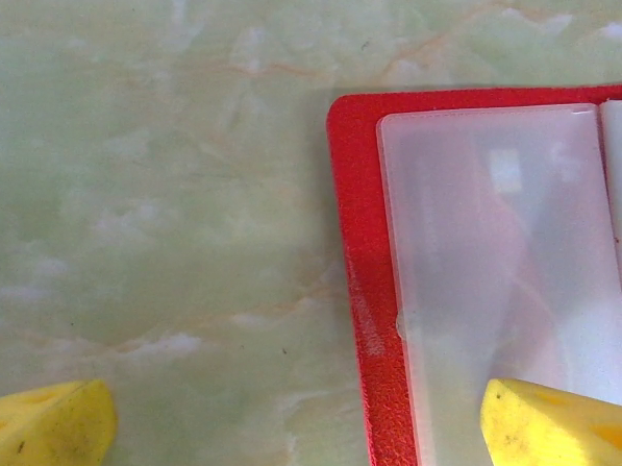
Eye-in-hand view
Operator: Give me the side offset to the card holder at (500, 225), measured from the fingertips. Tell me briefly.
Robot: Estimate: 50 millimetres right.
Operator: In the hand cam, gripper up or down to aim squarely at the card holder at (500, 225)? Tell me briefly.
Robot: Shift up.
Operator: The card holder at (500, 225) — how far ahead of the fingertips along the approach axis? Tell me briefly.
Robot: Looks like 21 millimetres.
